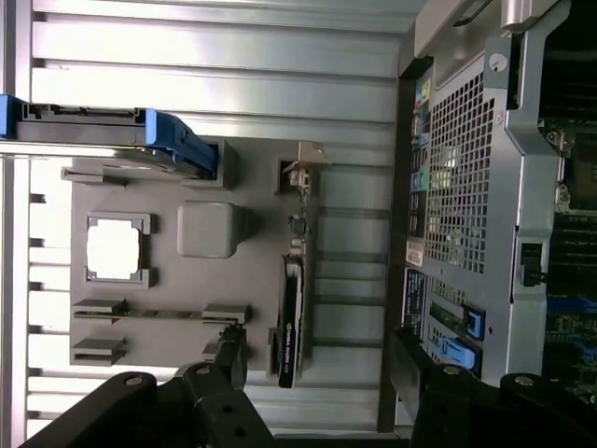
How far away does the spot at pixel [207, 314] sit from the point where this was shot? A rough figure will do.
Its depth is about 31 centimeters.
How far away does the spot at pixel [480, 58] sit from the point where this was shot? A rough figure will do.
Its depth is about 21 centimeters.
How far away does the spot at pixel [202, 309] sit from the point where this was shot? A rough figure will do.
Its depth is about 33 centimeters.
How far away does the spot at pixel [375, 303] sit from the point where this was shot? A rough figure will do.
Its depth is about 34 centimeters.
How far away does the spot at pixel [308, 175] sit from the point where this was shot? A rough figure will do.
Its depth is about 25 centimeters.
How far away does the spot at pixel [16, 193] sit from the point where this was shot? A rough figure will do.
Its depth is about 33 centimeters.
